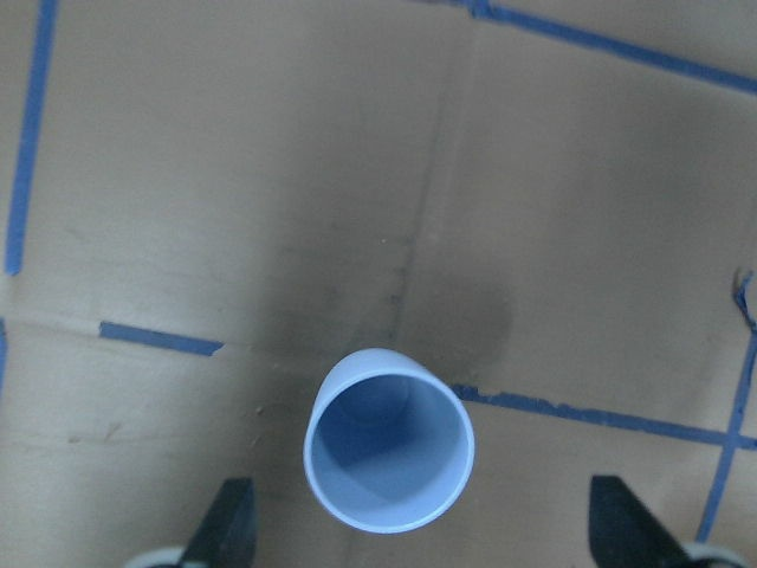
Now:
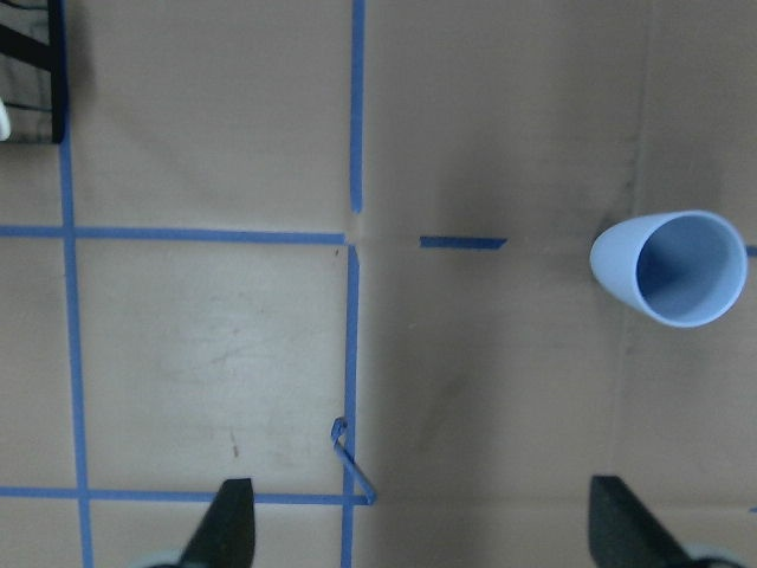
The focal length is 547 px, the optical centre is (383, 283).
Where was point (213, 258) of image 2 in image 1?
out of view
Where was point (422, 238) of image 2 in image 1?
[103, 324]
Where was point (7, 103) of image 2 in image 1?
out of view
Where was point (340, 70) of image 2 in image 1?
[13, 75]
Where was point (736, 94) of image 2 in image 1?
[544, 206]
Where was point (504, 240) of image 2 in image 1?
[219, 345]
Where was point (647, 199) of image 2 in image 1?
[416, 320]
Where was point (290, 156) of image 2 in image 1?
out of view
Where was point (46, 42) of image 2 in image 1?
out of view
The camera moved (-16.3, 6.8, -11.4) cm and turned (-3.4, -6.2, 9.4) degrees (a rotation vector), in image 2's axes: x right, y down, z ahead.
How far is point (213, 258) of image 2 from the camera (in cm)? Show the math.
Match in image 1: out of view, so can't triangulate
Estimated depth ~ 46.6 cm
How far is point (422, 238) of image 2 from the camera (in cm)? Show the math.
Match in image 1: (103, 324)
Lens distortion: small
Without the rotation = (103, 324) rotated by (3.4, 6.2, -9.4) degrees = (182, 329)
Disparity in x = 182 - 422 = -240 px
Pixels from centre = 182 - 383 = -201 px
Depth = (focal length * move right - pixels from centre * move ahead) / disparity = (547 * (-16.3) - (-201) * (-11.4)) / (-240) = (-8916.1 - 2291.4) / (-240) = -11207.5 / (-240) = 46.7 cm
